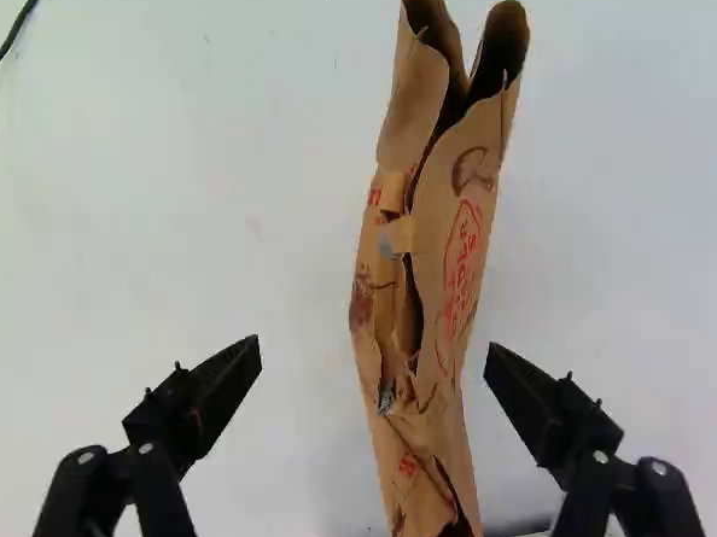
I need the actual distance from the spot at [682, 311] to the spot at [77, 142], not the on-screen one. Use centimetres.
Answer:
roughly 108.3 centimeters
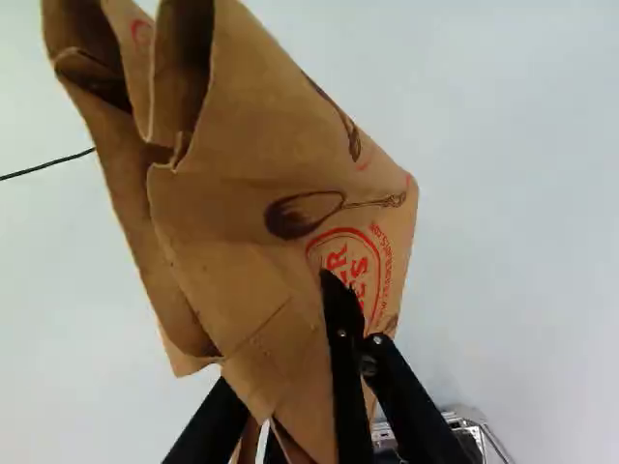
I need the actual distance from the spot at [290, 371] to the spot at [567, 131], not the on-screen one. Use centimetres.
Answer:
roughly 96.4 centimeters
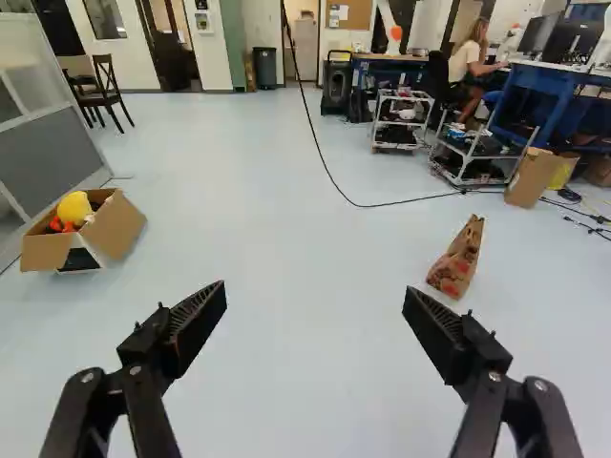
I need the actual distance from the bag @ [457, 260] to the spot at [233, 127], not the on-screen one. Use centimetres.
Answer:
roughly 363.4 centimeters
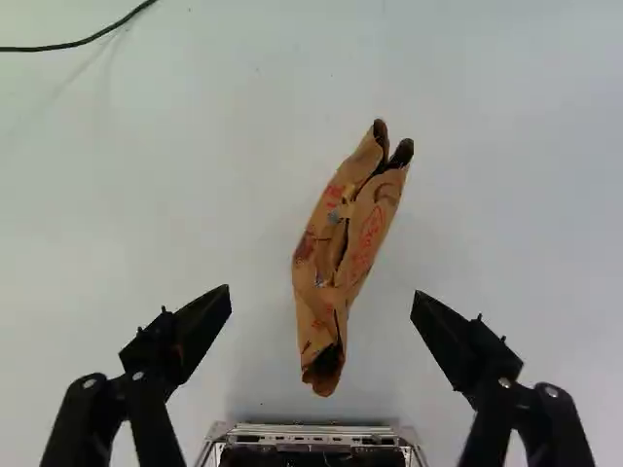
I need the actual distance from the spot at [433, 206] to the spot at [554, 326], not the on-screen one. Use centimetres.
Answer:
roughly 51.8 centimeters
